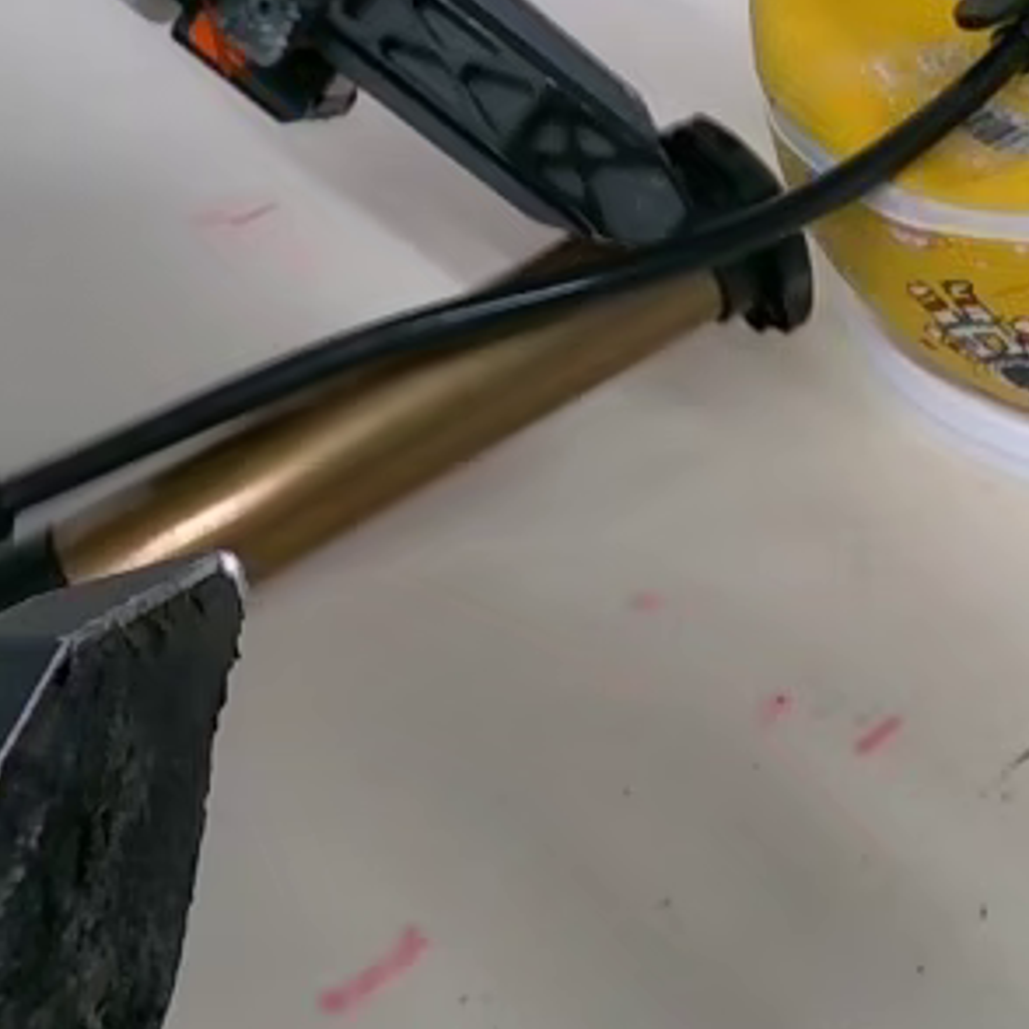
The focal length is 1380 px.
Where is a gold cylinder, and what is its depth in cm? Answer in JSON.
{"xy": [281, 484], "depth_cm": 25.6}
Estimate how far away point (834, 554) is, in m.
0.277
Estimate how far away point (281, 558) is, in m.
0.263
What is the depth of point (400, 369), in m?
0.265
